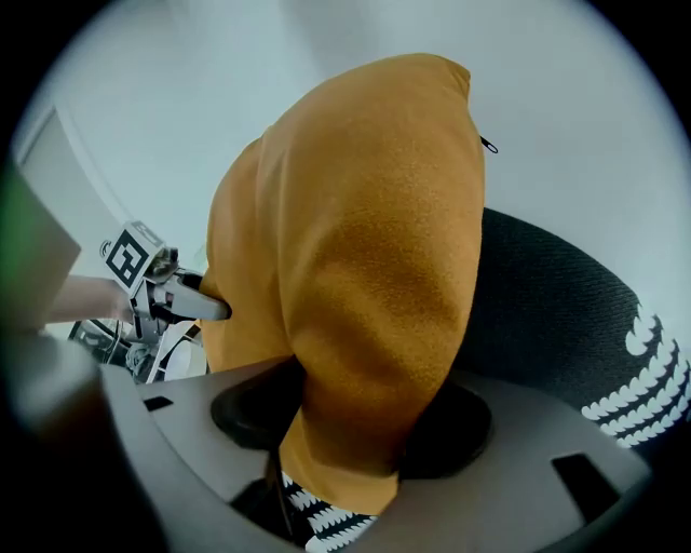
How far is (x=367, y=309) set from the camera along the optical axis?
6.9 centimetres

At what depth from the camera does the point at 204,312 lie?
6.15 inches

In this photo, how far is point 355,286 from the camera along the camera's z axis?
71mm

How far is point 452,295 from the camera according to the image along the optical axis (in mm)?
59

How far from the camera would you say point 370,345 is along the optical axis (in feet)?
0.214

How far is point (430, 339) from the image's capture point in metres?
0.059

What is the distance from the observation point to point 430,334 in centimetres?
5.9
